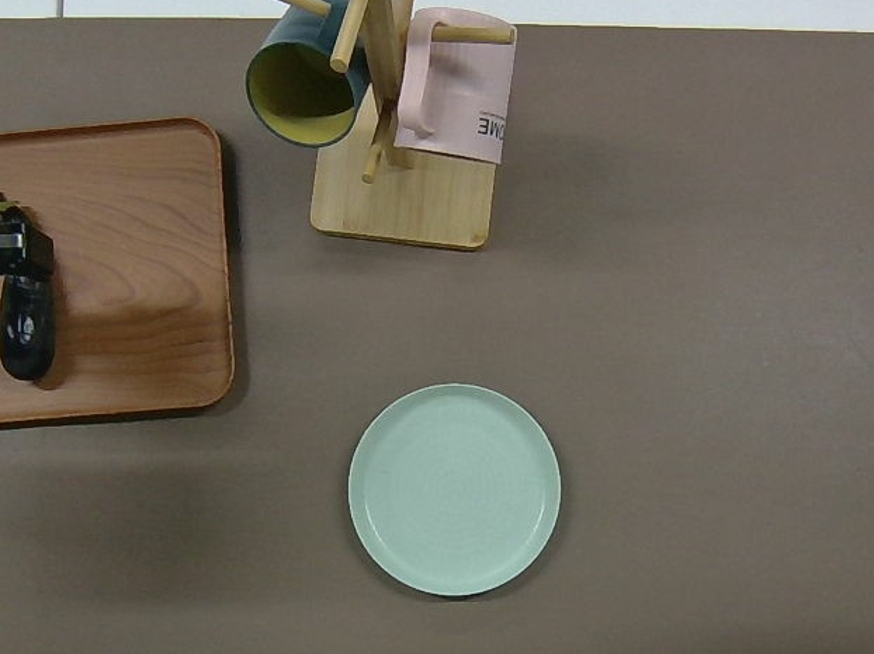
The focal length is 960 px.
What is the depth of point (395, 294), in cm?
87.0
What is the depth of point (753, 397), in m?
0.856
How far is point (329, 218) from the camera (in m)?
0.863
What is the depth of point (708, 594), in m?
0.844
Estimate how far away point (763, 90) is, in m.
0.885
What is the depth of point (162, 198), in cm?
87.1
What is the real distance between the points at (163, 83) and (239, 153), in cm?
9.7
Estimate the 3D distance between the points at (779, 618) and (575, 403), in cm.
25.9
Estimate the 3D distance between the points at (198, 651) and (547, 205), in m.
0.506
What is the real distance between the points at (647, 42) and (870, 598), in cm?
54.1
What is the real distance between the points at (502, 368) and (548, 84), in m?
0.267
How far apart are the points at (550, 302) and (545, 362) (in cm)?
5.8
